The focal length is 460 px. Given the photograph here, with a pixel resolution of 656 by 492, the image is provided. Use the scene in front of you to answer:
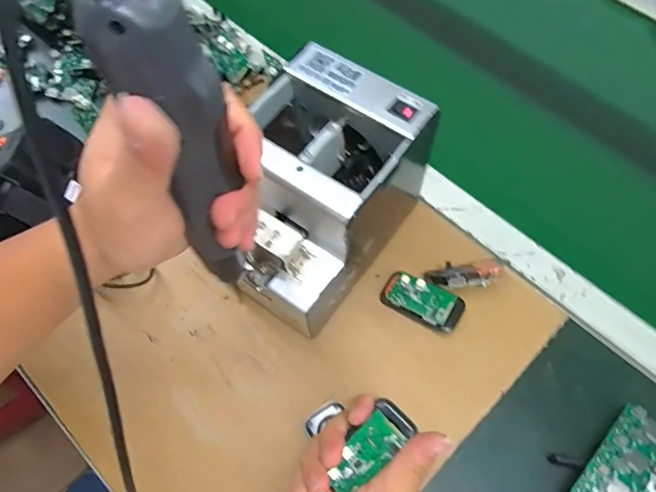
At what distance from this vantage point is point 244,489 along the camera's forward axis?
14.27 inches

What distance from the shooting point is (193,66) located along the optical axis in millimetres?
175

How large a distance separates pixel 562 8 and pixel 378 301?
58.3 centimetres

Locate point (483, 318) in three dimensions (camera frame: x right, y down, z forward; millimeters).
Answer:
(148, 71, 429)

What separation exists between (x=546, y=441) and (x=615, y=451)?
5.3 cm

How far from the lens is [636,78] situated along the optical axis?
2.220 ft

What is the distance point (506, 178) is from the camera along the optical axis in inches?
28.27

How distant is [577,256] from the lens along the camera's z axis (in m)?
0.69

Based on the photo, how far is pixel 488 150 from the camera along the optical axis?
72.4 cm

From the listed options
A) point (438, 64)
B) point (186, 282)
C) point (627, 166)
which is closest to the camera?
point (186, 282)

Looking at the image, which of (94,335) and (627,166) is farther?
(627,166)

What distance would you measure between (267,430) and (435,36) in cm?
64.7

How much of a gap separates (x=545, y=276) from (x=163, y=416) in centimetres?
38.6

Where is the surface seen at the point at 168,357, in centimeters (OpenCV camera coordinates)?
(-14.5, 10.3, 41.0)

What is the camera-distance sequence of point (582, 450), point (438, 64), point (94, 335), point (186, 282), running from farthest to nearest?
point (438, 64) > point (186, 282) > point (582, 450) > point (94, 335)

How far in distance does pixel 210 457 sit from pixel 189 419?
3.7 cm

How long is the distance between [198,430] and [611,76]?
737 mm

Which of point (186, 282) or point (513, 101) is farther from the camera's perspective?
point (513, 101)

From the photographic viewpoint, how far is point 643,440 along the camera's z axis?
0.37 m

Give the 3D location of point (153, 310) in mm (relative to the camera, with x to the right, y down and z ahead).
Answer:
(-167, 63, 434)

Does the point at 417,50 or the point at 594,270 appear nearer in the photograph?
the point at 594,270

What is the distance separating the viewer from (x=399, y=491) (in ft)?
0.86

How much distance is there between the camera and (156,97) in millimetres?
176
